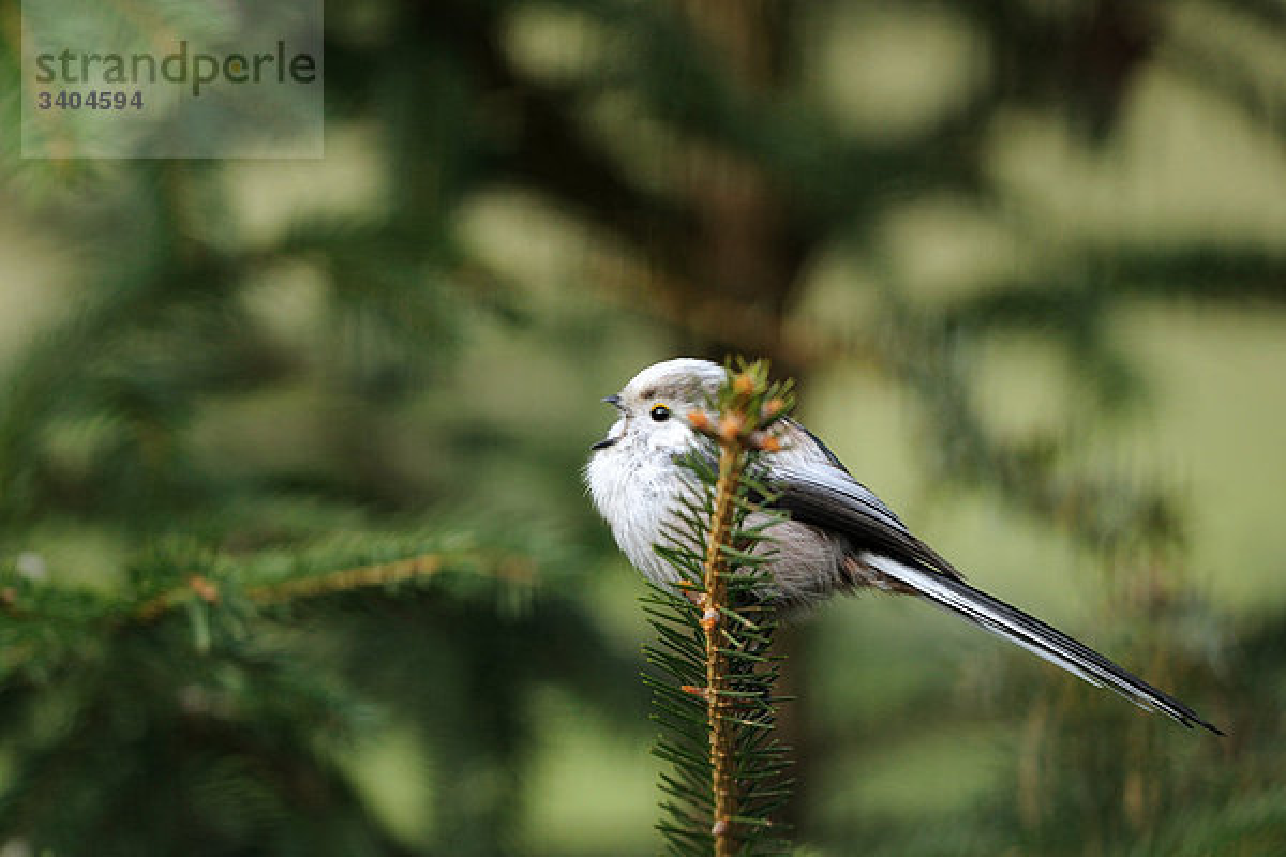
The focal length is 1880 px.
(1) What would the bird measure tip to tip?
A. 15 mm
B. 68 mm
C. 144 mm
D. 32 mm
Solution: C. 144 mm
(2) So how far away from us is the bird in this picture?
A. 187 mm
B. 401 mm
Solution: B. 401 mm
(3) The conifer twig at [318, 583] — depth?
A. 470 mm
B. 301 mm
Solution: A. 470 mm
